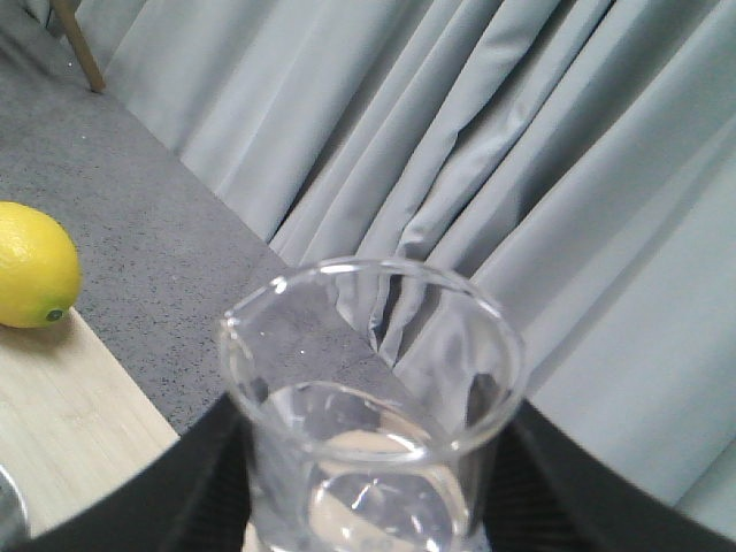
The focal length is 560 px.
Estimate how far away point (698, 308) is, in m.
0.531
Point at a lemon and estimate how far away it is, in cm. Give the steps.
Pixel: (39, 261)
Edges: (40, 212), (40, 326)
Apparent span = 326 - 212 = 114 px
Actual span ≈ 6.8 cm
Depth = focal length · actual span / apparent span = 560 · 6.8 / 114 = 33.4 cm
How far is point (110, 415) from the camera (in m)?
0.332
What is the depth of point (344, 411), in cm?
13.1
